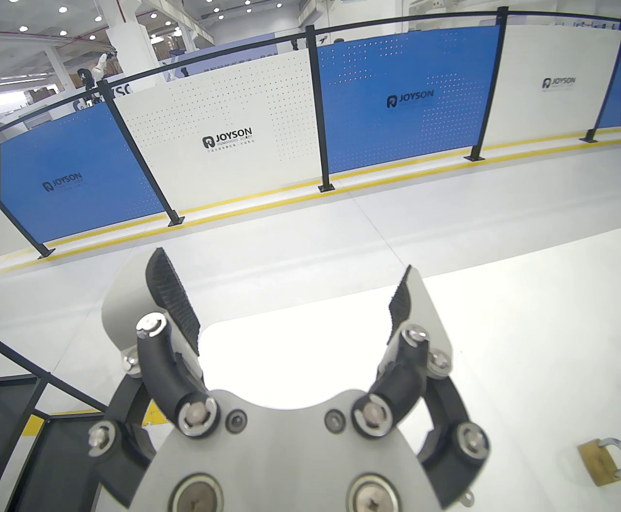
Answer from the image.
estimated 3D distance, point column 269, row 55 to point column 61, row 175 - 1.96 meters
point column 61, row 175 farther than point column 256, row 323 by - 1.39 meters
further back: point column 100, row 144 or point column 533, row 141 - point column 533, row 141
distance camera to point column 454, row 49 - 1.59 meters
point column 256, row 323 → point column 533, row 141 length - 3.26 meters
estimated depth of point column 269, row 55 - 1.55 meters
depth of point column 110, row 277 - 1.74 meters
